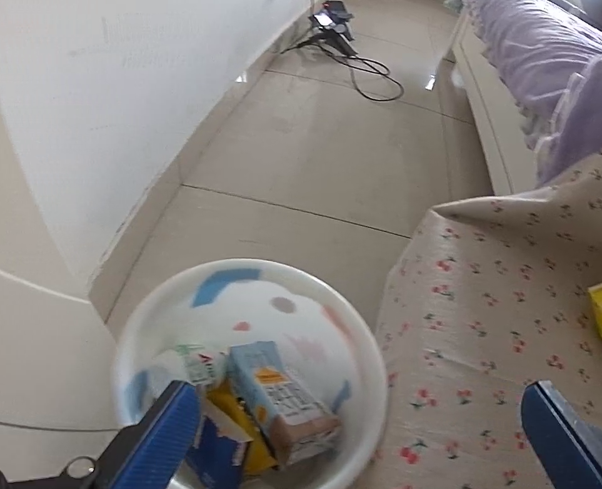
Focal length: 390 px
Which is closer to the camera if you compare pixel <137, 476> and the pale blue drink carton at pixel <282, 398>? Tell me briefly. Should be pixel <137, 476>.
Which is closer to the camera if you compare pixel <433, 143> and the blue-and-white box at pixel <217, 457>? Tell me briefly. Should be the blue-and-white box at pixel <217, 457>.
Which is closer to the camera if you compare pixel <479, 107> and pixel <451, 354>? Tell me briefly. Should be pixel <451, 354>.
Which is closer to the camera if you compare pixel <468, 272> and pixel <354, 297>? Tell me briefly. Should be pixel <468, 272>.
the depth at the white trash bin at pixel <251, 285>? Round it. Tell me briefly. It's about 12 inches away.
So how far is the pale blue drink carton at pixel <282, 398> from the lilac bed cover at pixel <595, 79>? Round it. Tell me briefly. Just about 16 inches.
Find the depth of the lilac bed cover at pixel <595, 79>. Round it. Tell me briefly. The depth is 11 inches.
